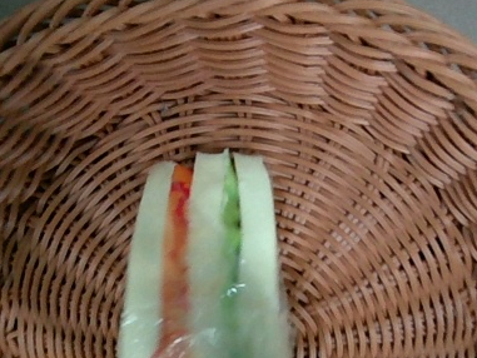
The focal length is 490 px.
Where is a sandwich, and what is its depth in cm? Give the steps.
Position in the image: (204, 299)
Edge pixels: (119, 337), (289, 337)
Span in pixels = 289 − 119 = 170 px
True span ≈ 5.7 cm
Depth = focal length × true span / span in pixels = 490 × 5.7 / 170 = 16.4 cm
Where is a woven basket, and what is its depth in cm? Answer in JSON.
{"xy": [455, 237], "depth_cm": 20.0}
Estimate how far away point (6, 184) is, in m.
0.193
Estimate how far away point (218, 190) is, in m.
0.177
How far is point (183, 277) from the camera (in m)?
0.166
